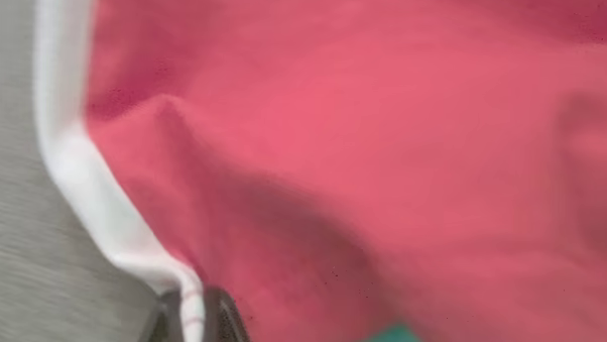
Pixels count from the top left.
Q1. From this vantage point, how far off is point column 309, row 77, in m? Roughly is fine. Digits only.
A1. 0.15

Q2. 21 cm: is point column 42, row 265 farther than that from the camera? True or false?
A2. False.

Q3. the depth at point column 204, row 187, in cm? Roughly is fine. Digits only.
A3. 11

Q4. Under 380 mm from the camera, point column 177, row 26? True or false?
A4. True.

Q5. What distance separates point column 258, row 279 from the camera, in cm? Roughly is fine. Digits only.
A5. 11

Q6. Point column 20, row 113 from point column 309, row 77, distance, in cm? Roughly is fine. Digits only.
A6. 8

